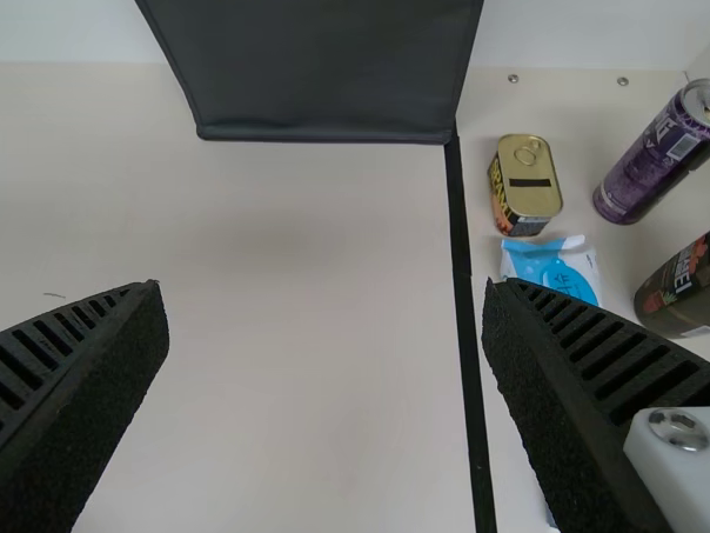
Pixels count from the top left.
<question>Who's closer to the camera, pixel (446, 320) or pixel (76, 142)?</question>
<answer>pixel (446, 320)</answer>
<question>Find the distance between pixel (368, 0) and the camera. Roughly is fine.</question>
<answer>39 centimetres</answer>
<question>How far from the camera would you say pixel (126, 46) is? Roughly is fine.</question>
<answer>57 centimetres</answer>
